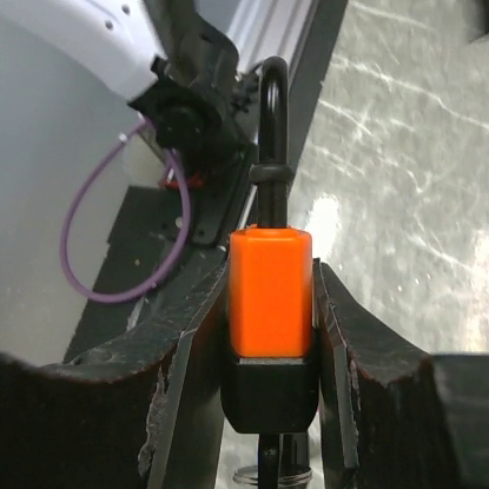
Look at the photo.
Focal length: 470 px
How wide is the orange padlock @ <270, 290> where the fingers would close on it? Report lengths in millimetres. 18 millimetres
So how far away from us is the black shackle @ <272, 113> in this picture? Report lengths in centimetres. 11.2 centimetres
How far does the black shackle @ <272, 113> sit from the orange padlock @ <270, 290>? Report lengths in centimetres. 4.3 centimetres
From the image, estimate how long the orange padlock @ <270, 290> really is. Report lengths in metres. 0.027 metres
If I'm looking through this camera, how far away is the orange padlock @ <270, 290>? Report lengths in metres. 0.096 metres
